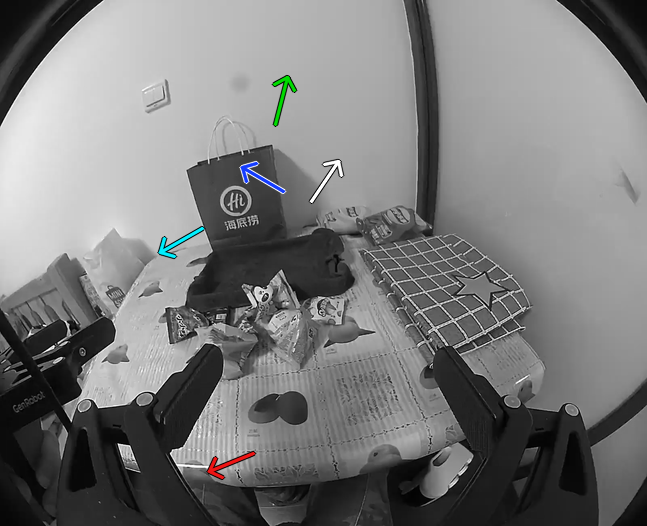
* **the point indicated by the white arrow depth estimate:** 28 in
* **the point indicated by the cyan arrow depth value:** 30 in
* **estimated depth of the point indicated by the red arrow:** 8 in
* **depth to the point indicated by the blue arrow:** 22 in
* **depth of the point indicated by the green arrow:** 21 in
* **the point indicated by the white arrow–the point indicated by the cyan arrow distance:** 27 in
